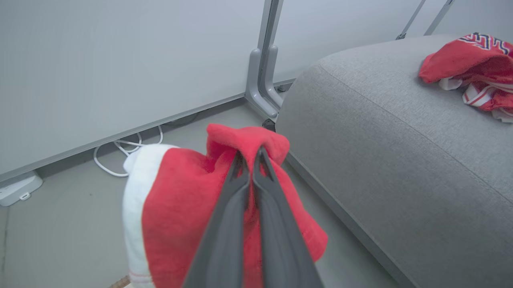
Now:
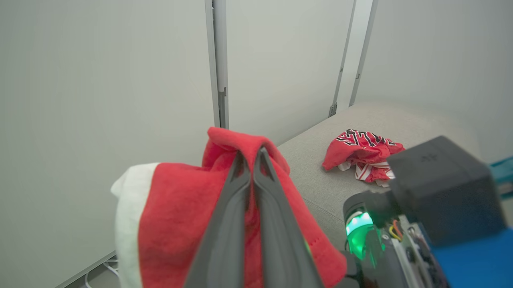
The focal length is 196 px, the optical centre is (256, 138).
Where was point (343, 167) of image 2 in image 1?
[447, 84]
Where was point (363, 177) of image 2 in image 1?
[478, 103]
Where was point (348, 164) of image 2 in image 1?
[457, 81]
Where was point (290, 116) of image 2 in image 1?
[352, 29]
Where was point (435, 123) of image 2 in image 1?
out of view
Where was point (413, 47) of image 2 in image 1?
out of view
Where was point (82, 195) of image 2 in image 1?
[89, 48]
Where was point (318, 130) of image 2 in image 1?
[402, 42]
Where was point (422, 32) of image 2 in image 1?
out of view
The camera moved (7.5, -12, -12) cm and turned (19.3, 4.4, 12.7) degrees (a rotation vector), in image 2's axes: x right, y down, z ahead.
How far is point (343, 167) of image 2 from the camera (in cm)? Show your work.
In image 1: (447, 84)
Lens distortion: too large to triangulate
Depth ≈ 49.8 cm
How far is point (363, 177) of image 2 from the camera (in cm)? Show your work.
In image 1: (478, 103)
Lens distortion: too large to triangulate
Depth ≈ 45.6 cm
